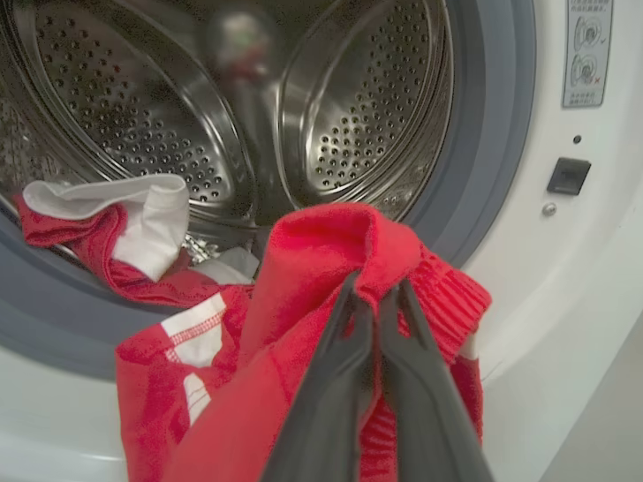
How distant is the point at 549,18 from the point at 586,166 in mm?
81

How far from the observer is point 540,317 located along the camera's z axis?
0.269 metres

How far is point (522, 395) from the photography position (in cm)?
29.2

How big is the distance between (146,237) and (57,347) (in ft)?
0.271

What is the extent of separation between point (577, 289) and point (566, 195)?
0.069 metres

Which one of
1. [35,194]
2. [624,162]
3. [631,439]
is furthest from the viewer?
[631,439]

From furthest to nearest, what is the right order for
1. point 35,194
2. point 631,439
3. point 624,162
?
point 631,439 > point 35,194 > point 624,162

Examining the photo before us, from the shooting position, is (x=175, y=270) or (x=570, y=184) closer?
(x=570, y=184)

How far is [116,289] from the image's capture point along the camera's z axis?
0.292 m

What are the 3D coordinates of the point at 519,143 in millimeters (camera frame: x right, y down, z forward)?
(105, -52, 214)

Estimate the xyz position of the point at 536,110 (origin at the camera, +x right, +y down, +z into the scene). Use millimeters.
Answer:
(111, -68, 207)

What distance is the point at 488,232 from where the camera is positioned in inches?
9.72

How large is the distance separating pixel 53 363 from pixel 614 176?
34.8 cm

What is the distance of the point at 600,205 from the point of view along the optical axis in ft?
0.744

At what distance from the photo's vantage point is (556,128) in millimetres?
209

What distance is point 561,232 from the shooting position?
23.8 cm

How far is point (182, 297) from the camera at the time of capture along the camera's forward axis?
30.9 cm

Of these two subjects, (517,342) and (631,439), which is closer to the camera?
(517,342)

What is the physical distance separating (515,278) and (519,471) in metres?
0.194

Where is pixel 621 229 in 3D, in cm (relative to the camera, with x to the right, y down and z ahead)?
(17.9, -0.6, 23.3)

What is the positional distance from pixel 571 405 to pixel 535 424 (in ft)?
0.099

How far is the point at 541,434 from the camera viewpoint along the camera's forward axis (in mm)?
308

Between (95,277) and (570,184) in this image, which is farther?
(95,277)
